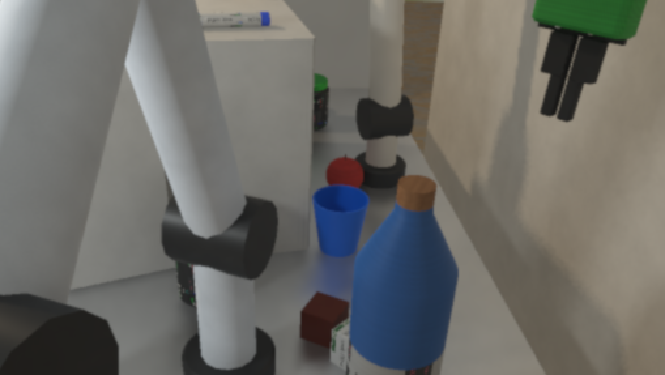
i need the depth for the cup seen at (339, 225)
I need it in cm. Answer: 90.0
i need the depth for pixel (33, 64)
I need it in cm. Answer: 28.5
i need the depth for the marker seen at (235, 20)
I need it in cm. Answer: 81.8
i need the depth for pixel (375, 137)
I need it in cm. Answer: 109.5
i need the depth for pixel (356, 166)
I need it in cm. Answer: 108.4
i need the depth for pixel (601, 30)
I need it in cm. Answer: 60.9
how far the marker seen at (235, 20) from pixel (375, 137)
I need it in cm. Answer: 36.1
